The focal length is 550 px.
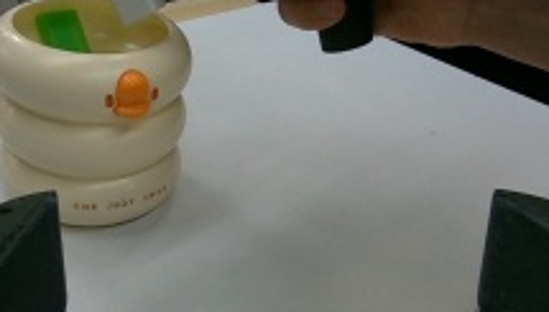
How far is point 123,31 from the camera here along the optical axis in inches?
12.34

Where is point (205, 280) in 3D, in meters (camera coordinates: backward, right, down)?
(-0.277, -0.035, 0.063)

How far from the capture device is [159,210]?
31.5cm

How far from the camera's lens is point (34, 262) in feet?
0.267

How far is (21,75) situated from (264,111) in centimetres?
22.7

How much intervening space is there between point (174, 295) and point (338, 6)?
0.152 m

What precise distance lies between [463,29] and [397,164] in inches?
7.30

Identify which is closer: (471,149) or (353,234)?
(353,234)

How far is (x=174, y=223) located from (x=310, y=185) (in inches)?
3.94

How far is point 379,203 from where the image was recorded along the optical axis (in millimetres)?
365

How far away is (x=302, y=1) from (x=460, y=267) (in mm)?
182

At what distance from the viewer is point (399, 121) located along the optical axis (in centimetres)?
46.9

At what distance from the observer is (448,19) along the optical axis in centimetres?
23.3

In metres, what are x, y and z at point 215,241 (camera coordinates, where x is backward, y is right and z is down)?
(-0.304, -0.033, 0.048)

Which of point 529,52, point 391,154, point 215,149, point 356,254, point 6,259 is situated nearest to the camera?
point 6,259

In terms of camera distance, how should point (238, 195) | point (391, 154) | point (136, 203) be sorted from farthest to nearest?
point (391, 154)
point (238, 195)
point (136, 203)

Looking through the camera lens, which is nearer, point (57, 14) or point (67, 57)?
point (67, 57)

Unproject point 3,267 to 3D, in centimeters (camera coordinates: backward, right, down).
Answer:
(-7.1, -3.7, 1.5)

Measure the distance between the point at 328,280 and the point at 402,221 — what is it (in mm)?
81

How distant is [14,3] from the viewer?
2.079 m

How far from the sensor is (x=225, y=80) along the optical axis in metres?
0.477

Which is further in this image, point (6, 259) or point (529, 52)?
point (529, 52)

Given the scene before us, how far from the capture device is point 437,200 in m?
0.380
